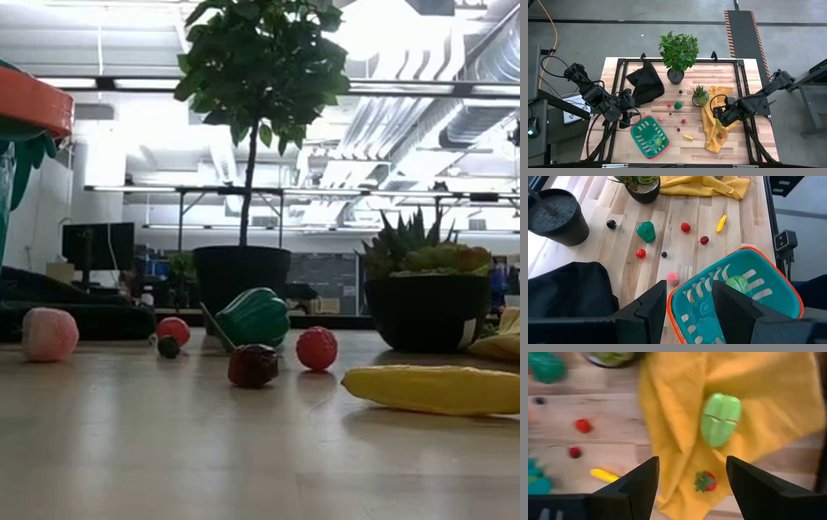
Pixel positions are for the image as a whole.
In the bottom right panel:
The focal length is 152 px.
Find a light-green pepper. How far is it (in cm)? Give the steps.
Pixel: (720, 412)
Edge pixels: (713, 447), (726, 394)
Size in the image = sqrt((726 - 713)^2 + (447 - 394)^2) = 55 px
Actual size ≈ 8.1 cm
Distance from the camera = focal length * actual size / size in the image = 152 * 8.1 / 55 = 22.4 cm
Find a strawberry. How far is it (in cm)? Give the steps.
Pixel: (705, 481)
Edge pixels: (694, 483), (716, 480)
Size in the image = sqrt((716 - 694)^2 + (483 - 480)^2) = 22 px
Actual size ≈ 3.7 cm
Distance from the camera = focal length * actual size / size in the image = 152 * 3.7 / 22 = 25.6 cm
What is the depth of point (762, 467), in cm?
25.9
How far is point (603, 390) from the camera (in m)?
0.267
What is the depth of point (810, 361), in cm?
20.0
